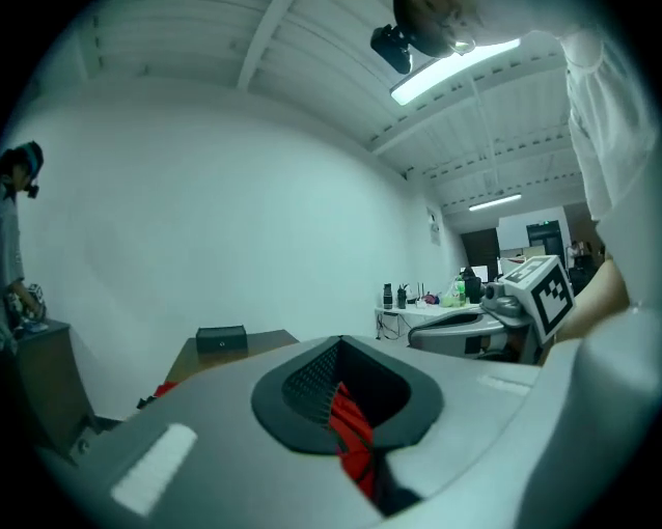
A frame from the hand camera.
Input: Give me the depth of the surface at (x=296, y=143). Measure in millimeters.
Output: 1093 millimeters
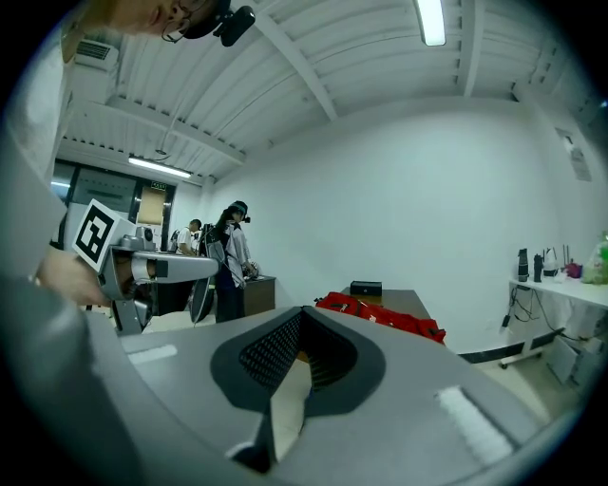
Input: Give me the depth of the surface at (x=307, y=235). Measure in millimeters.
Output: 1504 millimeters
